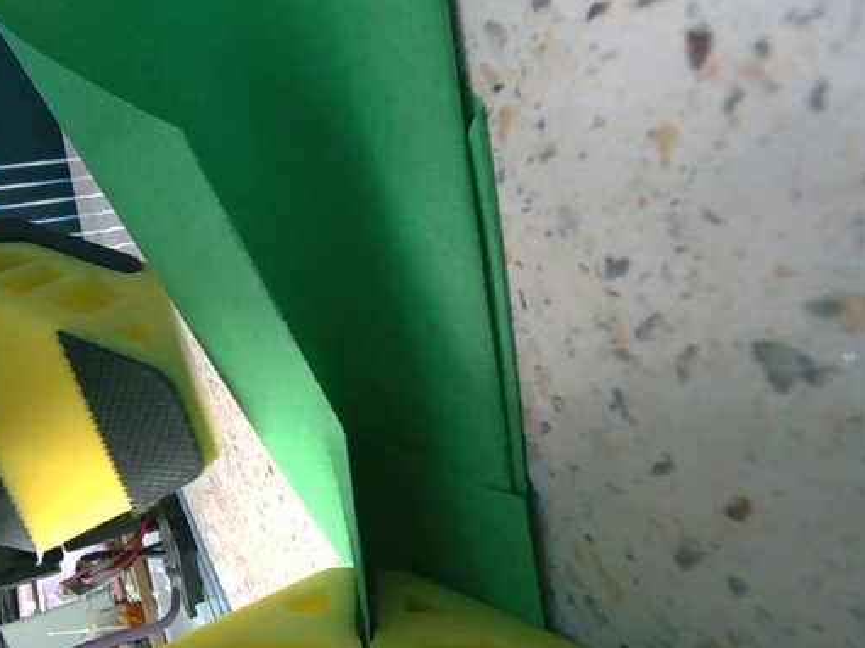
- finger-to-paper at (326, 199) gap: 56 millimetres
